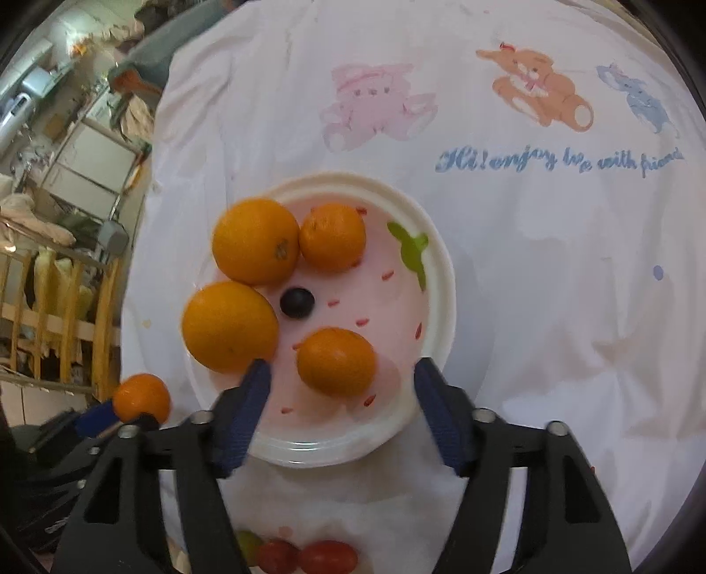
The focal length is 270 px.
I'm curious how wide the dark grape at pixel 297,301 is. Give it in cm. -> Close to 2.4 cm.
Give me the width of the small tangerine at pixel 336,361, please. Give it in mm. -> Roughly 44 mm.
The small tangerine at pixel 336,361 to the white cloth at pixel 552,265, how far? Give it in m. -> About 0.132 m apart.
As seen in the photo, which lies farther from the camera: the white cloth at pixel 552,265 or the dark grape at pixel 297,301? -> The dark grape is further.
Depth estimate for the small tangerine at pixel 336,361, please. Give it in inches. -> 5.1 in or so.
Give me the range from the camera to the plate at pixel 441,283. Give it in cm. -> Roughly 13.4 cm from the viewpoint.
